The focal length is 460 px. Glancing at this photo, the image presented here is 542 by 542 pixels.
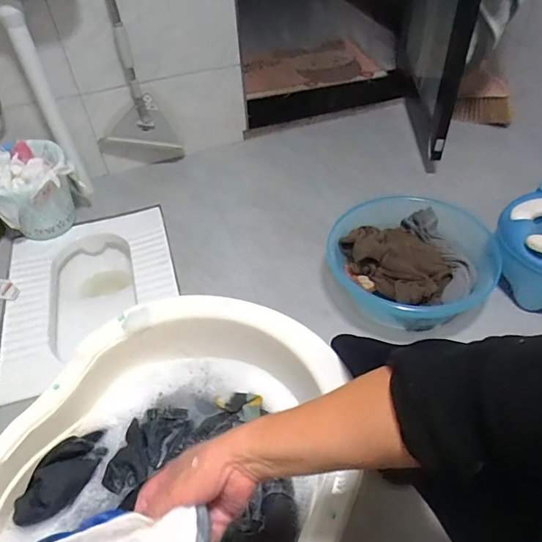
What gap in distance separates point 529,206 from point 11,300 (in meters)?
1.288

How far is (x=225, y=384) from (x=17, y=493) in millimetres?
364

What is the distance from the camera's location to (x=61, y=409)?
2.512 feet

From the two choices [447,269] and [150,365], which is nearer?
[150,365]

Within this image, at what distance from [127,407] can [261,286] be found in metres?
0.467

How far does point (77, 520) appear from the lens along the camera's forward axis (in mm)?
702

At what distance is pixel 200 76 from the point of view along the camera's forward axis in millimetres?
1462

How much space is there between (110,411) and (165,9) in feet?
3.896

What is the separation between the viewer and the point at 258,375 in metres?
0.844

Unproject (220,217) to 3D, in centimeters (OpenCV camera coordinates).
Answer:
(-14.3, -15.4, 130.3)

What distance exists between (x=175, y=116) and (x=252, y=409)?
1039 millimetres

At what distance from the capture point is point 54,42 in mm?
1248

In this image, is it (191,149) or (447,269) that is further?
(191,149)

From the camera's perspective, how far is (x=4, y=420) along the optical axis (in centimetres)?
96.6

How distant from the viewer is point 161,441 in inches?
30.94

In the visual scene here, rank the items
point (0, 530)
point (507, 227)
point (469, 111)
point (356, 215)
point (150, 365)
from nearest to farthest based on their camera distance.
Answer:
point (0, 530), point (150, 365), point (507, 227), point (356, 215), point (469, 111)

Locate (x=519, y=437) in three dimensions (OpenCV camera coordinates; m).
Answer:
(0.172, 0.115, 0.316)

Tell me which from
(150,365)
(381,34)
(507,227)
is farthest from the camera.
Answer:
(381,34)

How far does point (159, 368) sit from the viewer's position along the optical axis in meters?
0.870

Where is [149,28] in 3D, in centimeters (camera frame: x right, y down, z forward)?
(-38.0, -75.9, 142.9)

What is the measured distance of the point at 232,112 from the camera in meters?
1.564

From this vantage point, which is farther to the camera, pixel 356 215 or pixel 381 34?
pixel 381 34

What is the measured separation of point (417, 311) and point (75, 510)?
2.289 ft
